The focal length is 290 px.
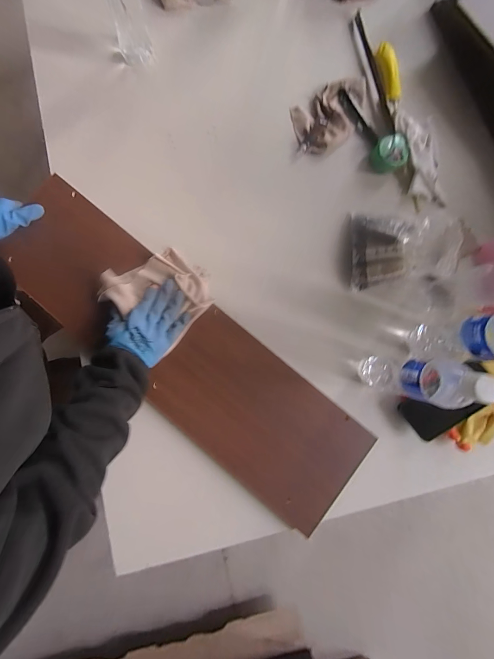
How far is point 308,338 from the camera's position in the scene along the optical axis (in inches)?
22.67

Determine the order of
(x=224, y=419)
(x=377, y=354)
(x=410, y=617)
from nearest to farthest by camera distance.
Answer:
(x=224, y=419) < (x=377, y=354) < (x=410, y=617)

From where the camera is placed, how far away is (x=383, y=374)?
574 millimetres

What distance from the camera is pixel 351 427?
1.813ft

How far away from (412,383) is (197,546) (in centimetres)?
45.8

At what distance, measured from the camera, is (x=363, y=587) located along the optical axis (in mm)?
1459

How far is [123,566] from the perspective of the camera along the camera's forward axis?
0.513m

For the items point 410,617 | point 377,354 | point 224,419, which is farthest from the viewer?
point 410,617

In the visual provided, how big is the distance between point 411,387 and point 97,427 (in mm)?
435

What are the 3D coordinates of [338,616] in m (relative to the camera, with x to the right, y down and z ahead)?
(0.377, 1.220, 1.385)

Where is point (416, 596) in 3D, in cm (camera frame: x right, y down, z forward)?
(72.8, 116.3, 144.8)

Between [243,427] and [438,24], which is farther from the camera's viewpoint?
[438,24]

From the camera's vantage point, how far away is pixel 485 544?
146.1 cm

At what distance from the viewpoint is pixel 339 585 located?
57.06 inches

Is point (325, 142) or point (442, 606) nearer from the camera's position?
point (325, 142)

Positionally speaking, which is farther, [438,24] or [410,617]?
[410,617]

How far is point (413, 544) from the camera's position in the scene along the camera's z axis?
155.8 centimetres

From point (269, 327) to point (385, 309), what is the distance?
0.762 ft

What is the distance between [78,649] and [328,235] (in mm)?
1877

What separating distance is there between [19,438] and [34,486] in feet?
0.328

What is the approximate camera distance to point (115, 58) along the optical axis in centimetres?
56.2

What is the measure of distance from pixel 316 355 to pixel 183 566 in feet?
4.344

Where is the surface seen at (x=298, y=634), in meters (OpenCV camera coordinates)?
(0.191, 1.219, 1.289)
